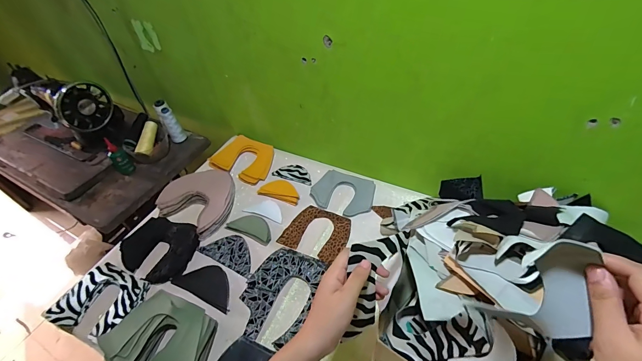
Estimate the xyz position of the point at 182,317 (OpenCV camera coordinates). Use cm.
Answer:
(-24.8, 24.6, 56.5)

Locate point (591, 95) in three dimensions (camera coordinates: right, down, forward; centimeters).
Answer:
(39.0, -12.3, 45.6)

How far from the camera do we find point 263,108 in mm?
841

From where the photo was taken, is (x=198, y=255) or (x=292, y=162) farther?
(x=292, y=162)

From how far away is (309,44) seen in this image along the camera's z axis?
64.0cm

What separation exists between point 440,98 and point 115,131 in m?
0.939

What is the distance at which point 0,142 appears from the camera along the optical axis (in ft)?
3.419

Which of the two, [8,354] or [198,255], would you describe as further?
[8,354]

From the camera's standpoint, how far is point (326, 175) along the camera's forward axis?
819mm

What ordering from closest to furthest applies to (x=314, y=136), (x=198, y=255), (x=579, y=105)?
(x=579, y=105) < (x=198, y=255) < (x=314, y=136)

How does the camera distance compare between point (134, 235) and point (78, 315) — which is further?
point (134, 235)

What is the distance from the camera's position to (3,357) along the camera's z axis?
4.153 feet

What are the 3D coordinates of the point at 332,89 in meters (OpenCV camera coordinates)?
(0.024, -0.195, 0.675)

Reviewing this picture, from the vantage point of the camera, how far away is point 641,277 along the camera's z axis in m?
0.231

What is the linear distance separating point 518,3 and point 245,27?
20.56 inches

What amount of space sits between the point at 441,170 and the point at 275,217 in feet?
1.284

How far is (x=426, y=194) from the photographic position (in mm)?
742

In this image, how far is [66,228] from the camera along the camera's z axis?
1.798 metres

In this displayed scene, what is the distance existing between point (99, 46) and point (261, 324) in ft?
3.392

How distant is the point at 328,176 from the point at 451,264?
416mm

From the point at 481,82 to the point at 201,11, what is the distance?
2.012 ft

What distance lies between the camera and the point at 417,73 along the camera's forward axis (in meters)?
0.553

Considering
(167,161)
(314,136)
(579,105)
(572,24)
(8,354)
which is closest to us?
(572,24)
